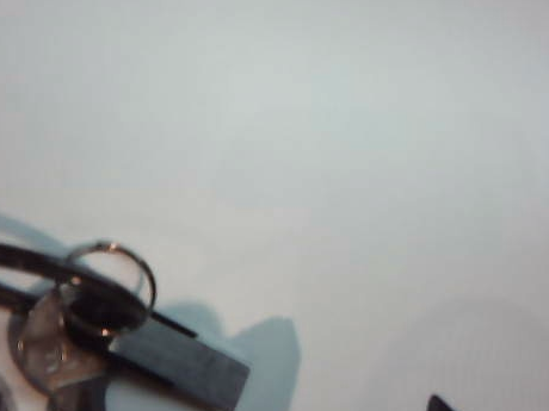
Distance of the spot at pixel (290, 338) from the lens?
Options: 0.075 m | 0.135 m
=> 0.135 m
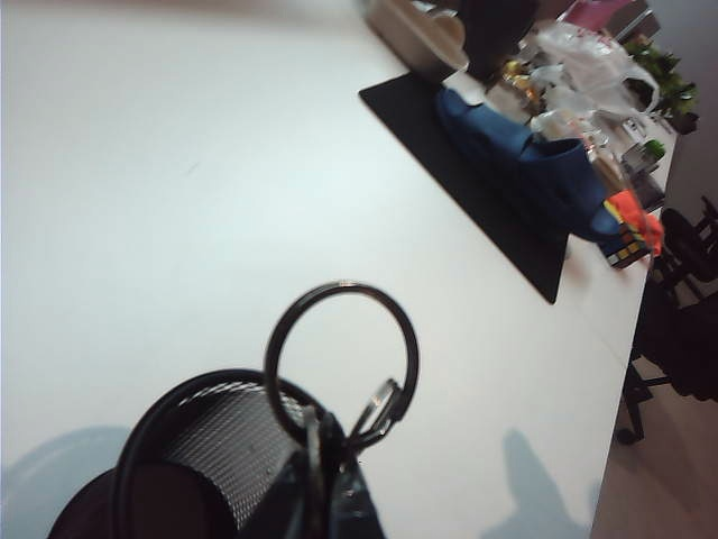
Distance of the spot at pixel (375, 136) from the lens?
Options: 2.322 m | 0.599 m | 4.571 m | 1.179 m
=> 0.599 m
